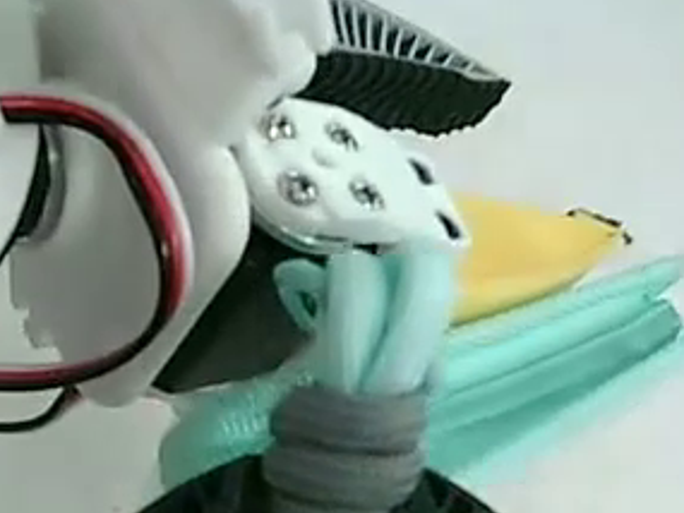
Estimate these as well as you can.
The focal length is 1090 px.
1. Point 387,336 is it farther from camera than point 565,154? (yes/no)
no
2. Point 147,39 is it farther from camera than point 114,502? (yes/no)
no
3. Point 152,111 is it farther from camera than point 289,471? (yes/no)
yes
